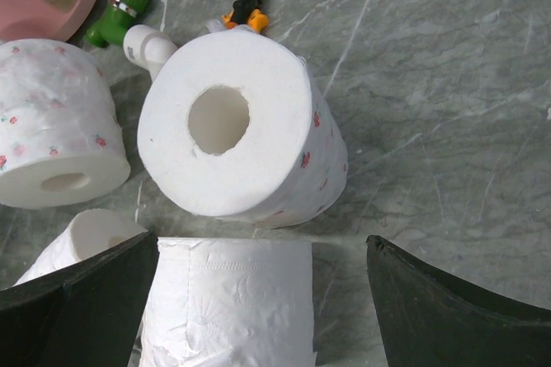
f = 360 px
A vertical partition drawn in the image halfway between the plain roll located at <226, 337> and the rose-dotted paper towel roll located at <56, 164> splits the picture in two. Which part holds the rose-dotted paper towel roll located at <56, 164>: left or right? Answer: left
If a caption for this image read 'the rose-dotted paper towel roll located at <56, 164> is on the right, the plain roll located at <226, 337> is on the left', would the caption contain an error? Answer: yes
